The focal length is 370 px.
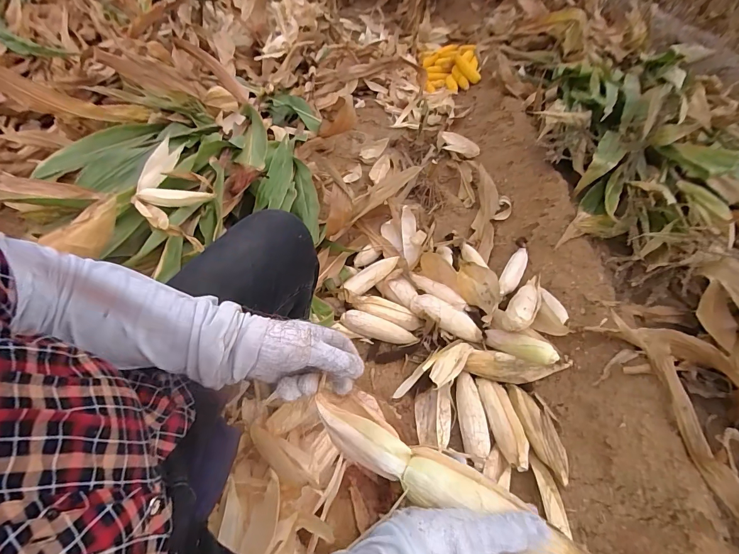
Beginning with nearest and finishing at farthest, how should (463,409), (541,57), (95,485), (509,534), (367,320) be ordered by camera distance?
(95,485) < (509,534) < (463,409) < (367,320) < (541,57)

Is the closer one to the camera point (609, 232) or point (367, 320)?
point (367, 320)

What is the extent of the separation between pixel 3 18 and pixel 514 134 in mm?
2269

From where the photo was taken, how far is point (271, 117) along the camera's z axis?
4.495ft

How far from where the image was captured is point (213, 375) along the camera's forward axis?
1.287 feet

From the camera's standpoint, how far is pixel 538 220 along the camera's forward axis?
118.8 cm

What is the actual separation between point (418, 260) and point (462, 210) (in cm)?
40.6

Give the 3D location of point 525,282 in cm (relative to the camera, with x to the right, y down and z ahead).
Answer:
(44.3, 1.5, 104.6)

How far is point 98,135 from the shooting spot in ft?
3.855

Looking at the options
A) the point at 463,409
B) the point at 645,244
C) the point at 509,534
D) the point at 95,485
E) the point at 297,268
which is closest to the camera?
the point at 95,485

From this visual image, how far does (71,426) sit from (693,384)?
1.155 metres

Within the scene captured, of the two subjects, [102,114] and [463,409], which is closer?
[463,409]

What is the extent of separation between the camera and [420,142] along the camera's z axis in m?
1.541

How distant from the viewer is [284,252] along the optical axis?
1.718ft

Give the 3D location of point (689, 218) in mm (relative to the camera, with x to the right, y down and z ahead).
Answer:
(907, -166, 1039)

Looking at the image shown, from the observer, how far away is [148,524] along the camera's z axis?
0.884 ft

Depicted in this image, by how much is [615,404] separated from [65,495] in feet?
3.092

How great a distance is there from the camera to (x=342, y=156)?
5.082 ft

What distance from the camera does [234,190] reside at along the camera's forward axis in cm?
101.0

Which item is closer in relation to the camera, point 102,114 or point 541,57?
point 102,114

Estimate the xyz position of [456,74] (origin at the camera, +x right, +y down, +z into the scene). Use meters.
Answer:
(0.443, -1.031, 1.867)

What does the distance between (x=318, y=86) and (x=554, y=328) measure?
1.381 meters

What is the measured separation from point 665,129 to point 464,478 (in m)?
1.384
